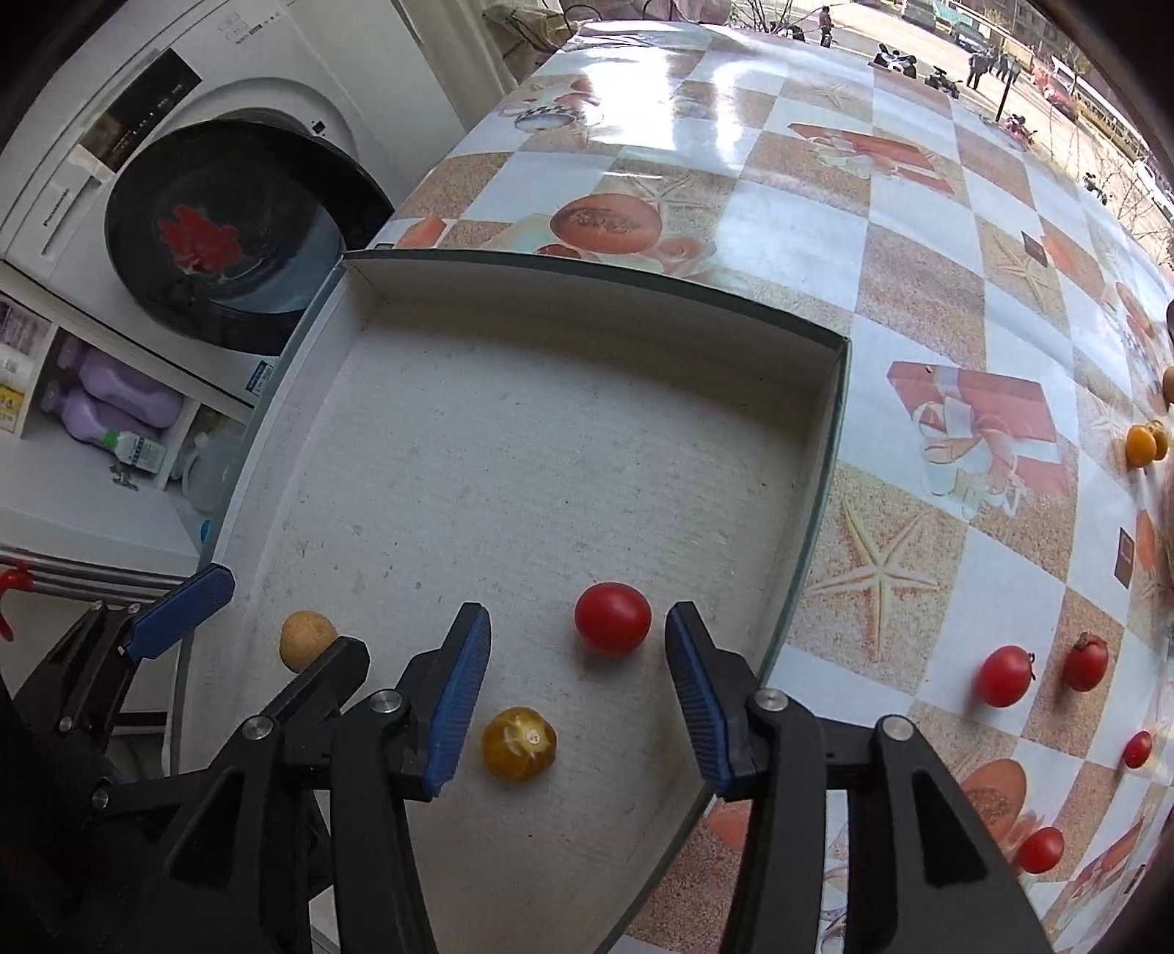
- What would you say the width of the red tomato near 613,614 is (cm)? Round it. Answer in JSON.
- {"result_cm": 2}
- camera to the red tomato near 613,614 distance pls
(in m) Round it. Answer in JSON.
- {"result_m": 0.12}
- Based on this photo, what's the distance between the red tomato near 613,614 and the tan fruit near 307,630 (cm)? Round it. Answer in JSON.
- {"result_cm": 11}
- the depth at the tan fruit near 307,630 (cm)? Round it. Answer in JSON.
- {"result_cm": 14}
